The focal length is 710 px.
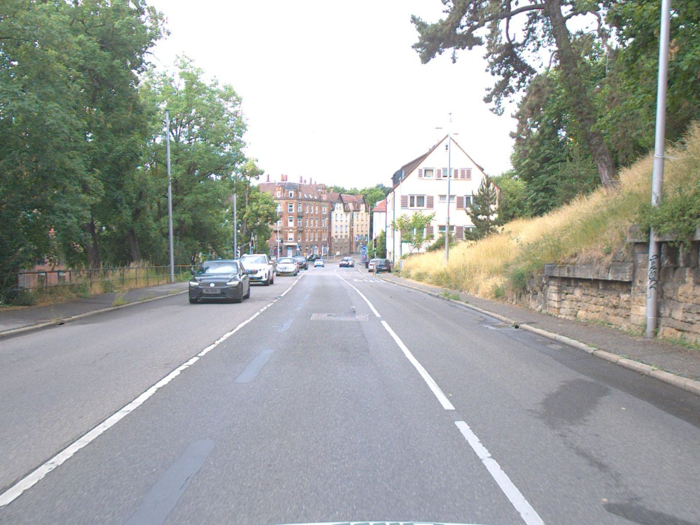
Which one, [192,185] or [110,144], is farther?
[192,185]

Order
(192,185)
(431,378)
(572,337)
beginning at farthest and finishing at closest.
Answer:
(192,185), (572,337), (431,378)

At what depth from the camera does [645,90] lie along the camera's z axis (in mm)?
15519

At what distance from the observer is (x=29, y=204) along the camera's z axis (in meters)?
20.5

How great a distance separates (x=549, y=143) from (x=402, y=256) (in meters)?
16.4

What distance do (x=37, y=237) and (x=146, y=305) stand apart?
393 cm

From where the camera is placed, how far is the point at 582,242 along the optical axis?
1722 cm

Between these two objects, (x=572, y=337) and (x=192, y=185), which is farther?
(x=192, y=185)

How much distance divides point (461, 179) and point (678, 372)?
64469 mm

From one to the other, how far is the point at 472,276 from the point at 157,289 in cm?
1414

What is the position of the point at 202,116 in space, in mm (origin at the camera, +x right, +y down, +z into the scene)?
(-10311, -9729, 49744)

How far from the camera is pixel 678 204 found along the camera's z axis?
1175 cm

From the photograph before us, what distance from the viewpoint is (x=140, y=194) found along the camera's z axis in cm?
3640

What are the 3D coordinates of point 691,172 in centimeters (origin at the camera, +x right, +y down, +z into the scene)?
(598, -151, 1251)

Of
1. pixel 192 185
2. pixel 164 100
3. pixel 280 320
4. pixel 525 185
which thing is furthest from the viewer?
pixel 525 185

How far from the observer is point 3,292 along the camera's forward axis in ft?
63.3

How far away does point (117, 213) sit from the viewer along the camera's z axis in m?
27.9

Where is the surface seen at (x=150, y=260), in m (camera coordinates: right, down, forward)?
(-11.05, -0.09, 39.61)

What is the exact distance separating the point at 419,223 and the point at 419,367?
5547 cm

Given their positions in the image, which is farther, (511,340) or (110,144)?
(110,144)

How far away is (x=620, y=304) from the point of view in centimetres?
1497

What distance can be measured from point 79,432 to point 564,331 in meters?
10.9

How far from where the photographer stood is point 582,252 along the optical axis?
17178mm
